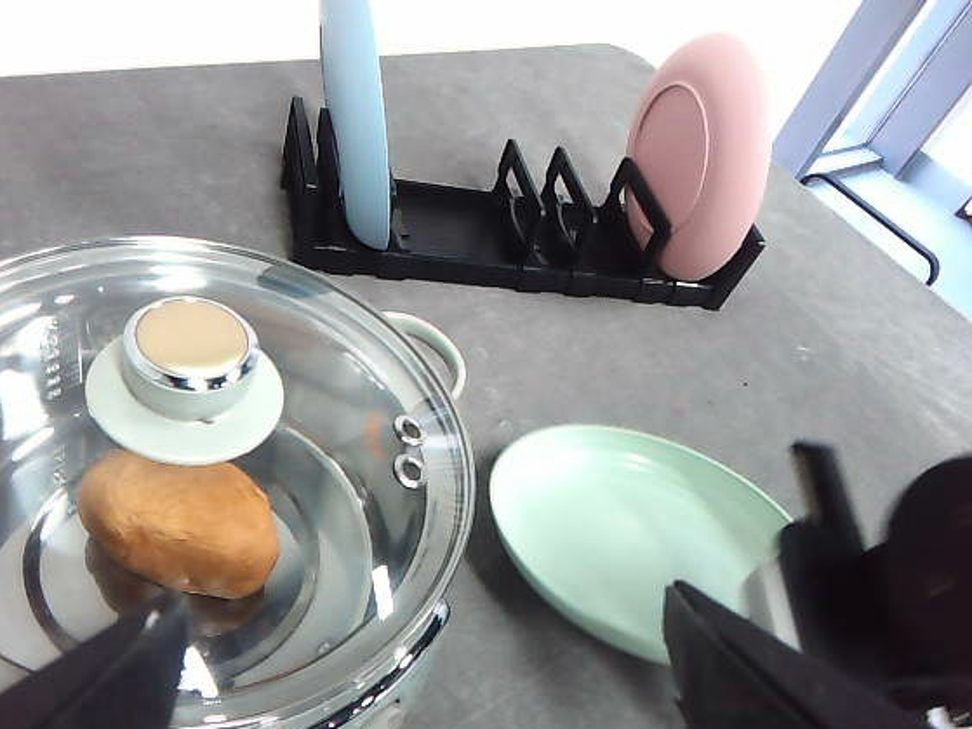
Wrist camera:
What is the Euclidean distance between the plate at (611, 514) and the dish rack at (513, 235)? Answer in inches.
11.1
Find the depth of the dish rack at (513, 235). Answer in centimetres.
70.1
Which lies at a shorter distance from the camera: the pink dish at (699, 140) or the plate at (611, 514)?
plate
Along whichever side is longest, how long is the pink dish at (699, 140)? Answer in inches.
7.4
